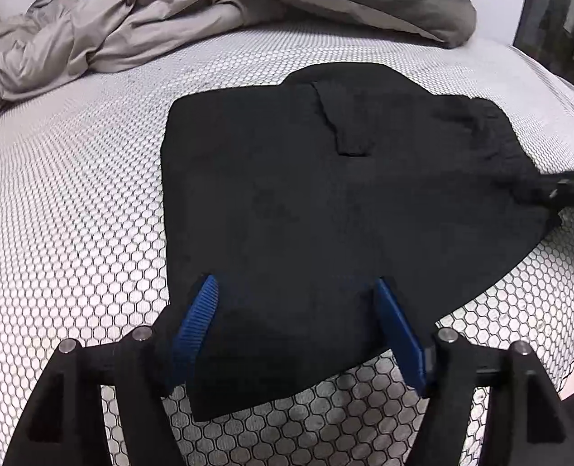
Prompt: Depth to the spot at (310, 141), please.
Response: 9.3in

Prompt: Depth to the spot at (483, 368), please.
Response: 2.4in

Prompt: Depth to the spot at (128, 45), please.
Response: 16.9in

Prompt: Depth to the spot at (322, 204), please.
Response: 7.8in

